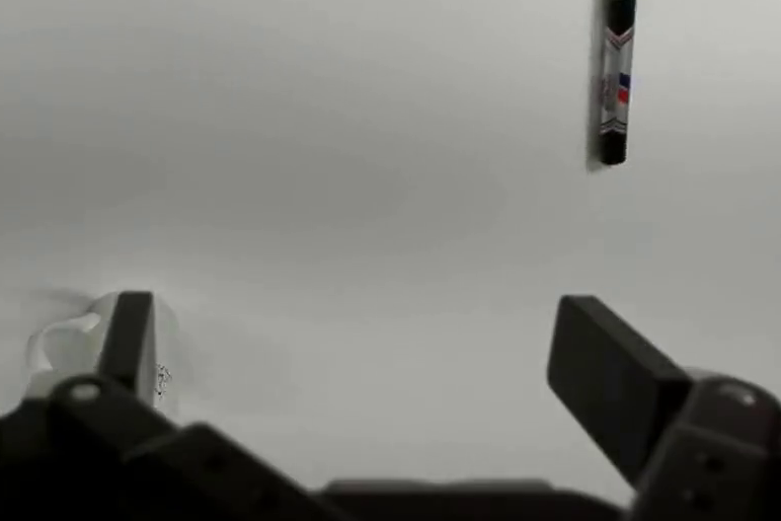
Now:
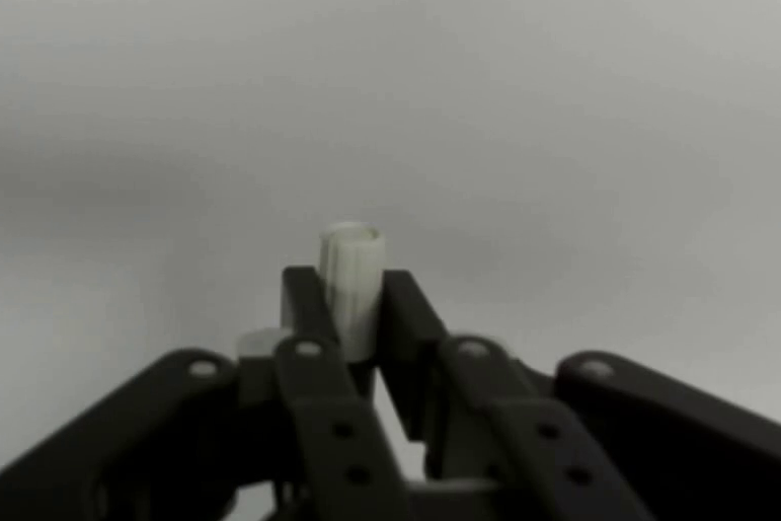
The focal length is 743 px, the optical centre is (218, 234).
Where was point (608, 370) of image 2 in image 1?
on the gripper
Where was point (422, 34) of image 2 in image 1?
[467, 19]
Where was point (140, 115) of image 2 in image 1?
[326, 53]
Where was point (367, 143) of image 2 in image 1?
[434, 69]
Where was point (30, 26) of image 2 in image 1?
[280, 8]
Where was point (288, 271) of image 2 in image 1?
on the gripper
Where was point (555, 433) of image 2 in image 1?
on the gripper
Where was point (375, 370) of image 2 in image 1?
on the gripper
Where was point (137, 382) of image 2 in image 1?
on the gripper
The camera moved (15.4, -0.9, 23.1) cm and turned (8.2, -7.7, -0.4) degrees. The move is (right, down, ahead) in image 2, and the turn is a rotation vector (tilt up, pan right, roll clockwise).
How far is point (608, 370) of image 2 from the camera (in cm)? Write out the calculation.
Same point in image 1: it moves with the camera, so can't triangulate
Depth ≈ 11.9 cm
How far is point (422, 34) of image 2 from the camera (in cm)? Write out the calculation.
Same point in image 1: (467, 19)
Lens distortion: small
With the camera's turn undone = (467, 19) rotated by (-8.2, 7.7, 0.4) degrees = (575, 124)
Shift in x = 575 − 422 = 153 px
Pixels from centre = 575 − 218 = 357 px
Depth = (focal length × move right − pixels from centre × move ahead) / shift = (743 × 15.4 − 357 × 23.1) / 153 = (11442.2 − 8246.7) / 153 = 3195.5 / 153 = 20.9 cm
